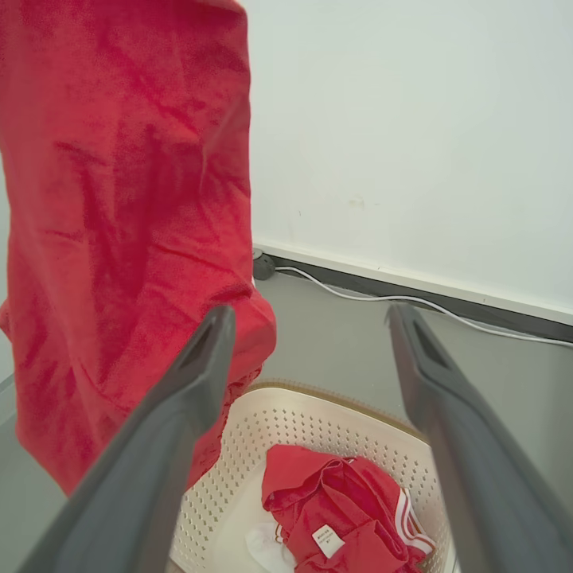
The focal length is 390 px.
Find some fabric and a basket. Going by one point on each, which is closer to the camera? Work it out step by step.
Fabric: pixel (328, 490), depth ≈ 41.8 cm
Basket: pixel (278, 415), depth ≈ 48.1 cm
Depths: 41.8 < 48.1
Answer: fabric
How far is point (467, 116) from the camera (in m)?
0.519
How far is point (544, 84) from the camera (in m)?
0.459
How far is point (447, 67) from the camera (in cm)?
49.8
